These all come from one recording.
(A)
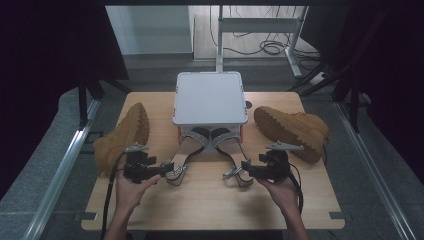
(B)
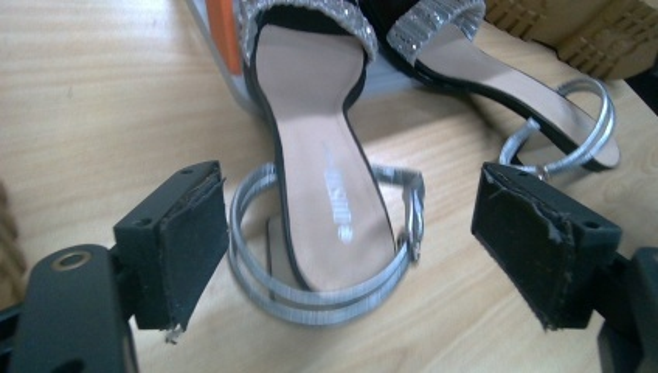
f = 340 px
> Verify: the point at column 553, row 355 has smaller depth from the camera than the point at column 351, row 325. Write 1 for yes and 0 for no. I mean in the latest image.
0
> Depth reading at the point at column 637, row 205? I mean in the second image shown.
13.1 inches
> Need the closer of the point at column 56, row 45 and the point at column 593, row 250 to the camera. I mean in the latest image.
the point at column 593, row 250
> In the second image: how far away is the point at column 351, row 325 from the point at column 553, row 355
5.7 inches
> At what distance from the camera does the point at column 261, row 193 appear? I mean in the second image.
8.0 inches
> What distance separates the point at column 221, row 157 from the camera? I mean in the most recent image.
8.0 inches
